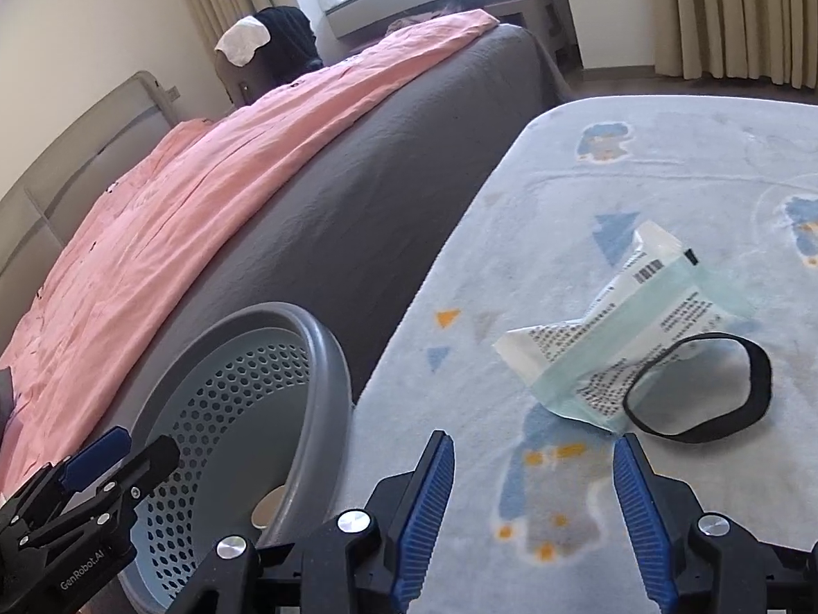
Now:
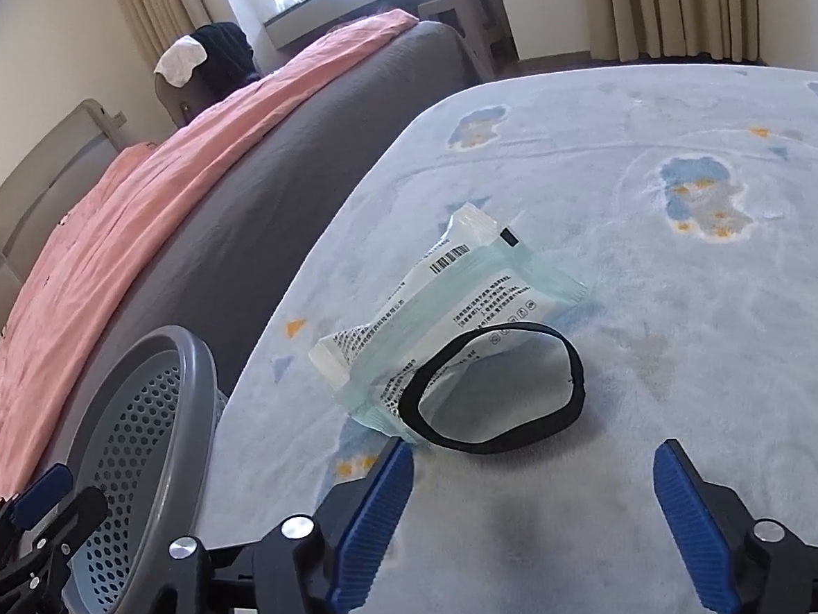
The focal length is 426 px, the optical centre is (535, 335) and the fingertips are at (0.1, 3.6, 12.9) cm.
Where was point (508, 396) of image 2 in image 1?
[692, 395]
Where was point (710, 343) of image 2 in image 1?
out of view
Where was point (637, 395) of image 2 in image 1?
[795, 400]
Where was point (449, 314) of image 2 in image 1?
[656, 321]
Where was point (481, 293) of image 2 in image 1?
[680, 305]
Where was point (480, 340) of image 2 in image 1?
[684, 345]
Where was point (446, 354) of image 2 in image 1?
[655, 355]
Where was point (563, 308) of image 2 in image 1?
[738, 323]
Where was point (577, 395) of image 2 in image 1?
[760, 396]
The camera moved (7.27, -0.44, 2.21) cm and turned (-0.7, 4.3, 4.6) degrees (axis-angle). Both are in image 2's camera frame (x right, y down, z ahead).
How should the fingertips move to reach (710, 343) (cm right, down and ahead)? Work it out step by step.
In image 1: out of view, so can't triangulate
Depth ≈ 16.6 cm
Right of the camera ≈ 7.3 cm
Down from the camera ≈ 0.3 cm
From the fingertips = (right, down, depth) - fingertips = (7.3, 0.3, 16.6) - (0.1, 3.6, 12.9) = (7.2, -3.3, 3.7) cm
Between the fingers? no
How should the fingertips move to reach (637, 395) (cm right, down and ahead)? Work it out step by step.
In image 1: (795, 400)
Lens distortion: too large to triangulate
Depth ≈ 15.9 cm
Right of the camera = (x - centre x) · depth / focal length = (637 - 535) · 15.9 / 426 = 3.8 cm
Down from the camera = (y - centre y) · depth / focal length = (395 - 335) · 15.9 / 426 = 2.2 cm
From the fingertips = (right, down, depth) - fingertips = (3.8, 2.2, 15.9) - (0.1, 3.6, 12.9) = (3.7, -1.4, 3.0) cm
Between the fingers? no
